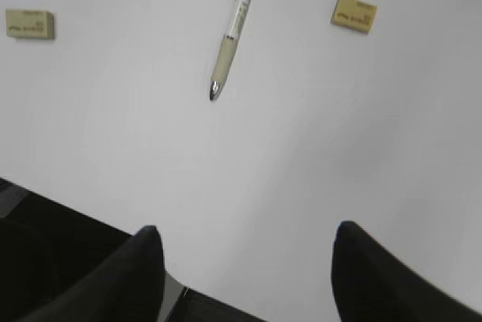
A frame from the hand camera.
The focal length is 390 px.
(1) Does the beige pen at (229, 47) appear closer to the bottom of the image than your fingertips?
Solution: No
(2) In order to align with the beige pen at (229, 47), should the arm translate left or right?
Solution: Left
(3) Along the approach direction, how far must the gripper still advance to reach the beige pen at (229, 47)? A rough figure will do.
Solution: 23cm
